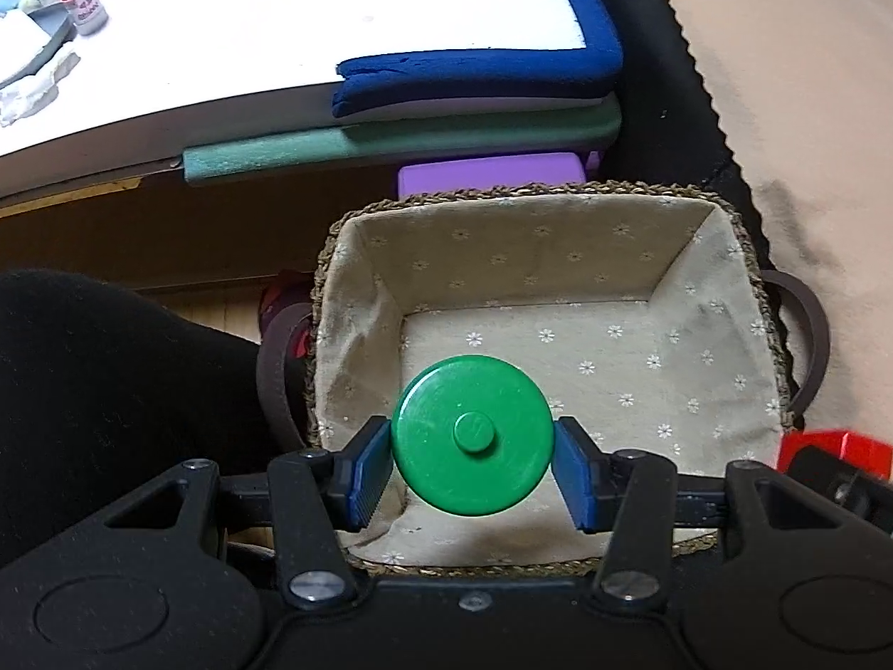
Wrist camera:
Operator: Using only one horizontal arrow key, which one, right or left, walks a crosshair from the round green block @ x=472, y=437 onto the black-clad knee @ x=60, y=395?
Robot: left
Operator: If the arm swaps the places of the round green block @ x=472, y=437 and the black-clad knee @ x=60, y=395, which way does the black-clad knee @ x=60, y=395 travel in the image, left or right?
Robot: right
